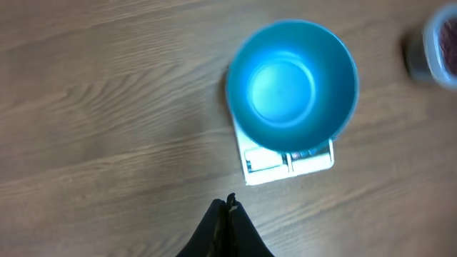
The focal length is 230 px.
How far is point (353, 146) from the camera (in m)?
0.406
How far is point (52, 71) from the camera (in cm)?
37.0
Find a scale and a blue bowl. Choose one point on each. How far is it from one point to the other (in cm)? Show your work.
Scale: at (268, 165), depth ≈ 38.3 cm
Blue bowl: at (293, 78), depth ≈ 36.1 cm
Gap across the image ≈ 14.2 cm
Depth gap = 38.3 - 36.1 = 2.2 cm
Total distance = √(gap across the image² + depth gap²) = √(14.2² + 2.2²) = 14.4 cm
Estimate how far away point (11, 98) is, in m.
0.369
